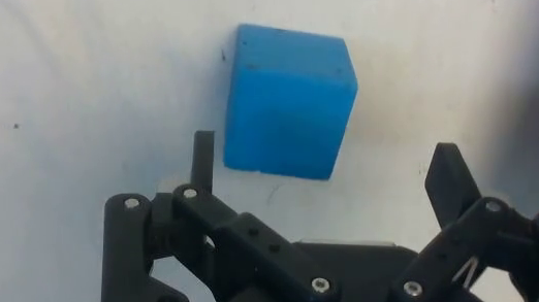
estimated width of the blue cube: 5.2 centimetres
the blue cube z-depth: 25.9 centimetres
